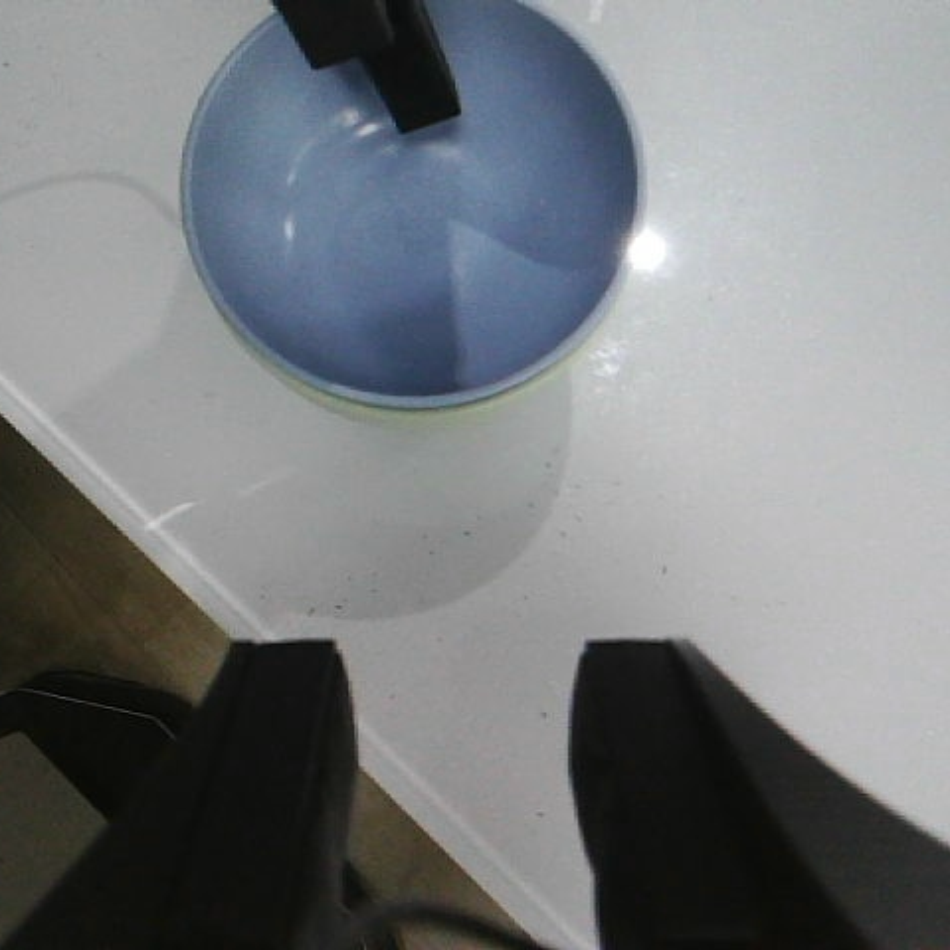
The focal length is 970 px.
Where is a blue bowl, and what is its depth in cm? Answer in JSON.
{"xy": [420, 268], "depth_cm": 33.9}
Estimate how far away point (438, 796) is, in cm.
29.9
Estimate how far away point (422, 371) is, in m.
0.33
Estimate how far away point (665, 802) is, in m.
0.09
